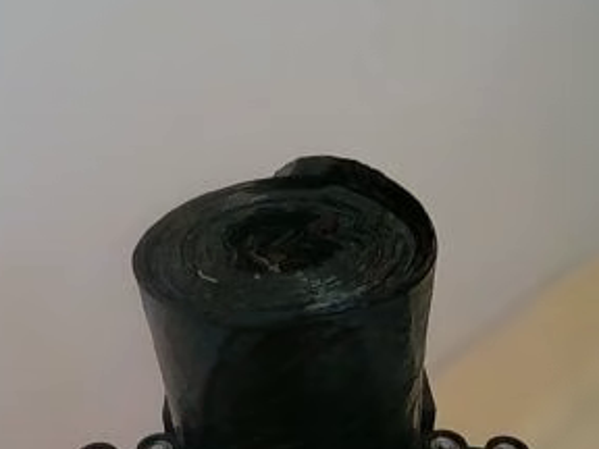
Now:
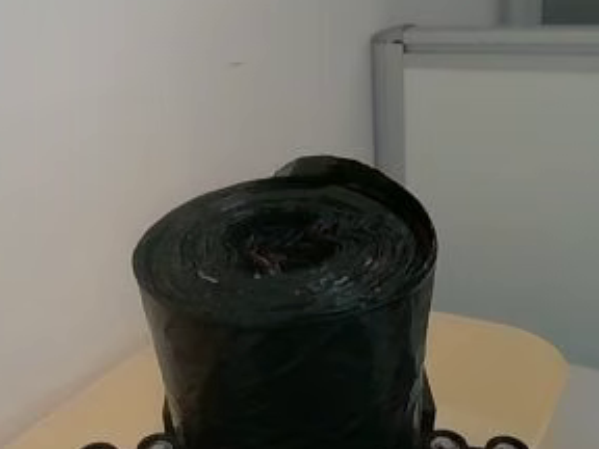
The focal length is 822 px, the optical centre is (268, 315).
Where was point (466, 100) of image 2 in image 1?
out of view
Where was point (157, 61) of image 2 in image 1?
[541, 31]
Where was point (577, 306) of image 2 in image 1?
out of view
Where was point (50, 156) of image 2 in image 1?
[454, 132]
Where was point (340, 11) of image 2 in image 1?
out of view
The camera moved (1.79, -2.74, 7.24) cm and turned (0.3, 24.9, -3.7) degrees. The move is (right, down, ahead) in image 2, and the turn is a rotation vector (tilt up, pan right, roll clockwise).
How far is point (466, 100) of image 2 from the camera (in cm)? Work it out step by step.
In image 1: out of view, so can't triangulate
Depth by eye ≈ 77.6 cm
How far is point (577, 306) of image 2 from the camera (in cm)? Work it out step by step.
In image 1: out of view, so can't triangulate
Depth by eye ≈ 78.2 cm
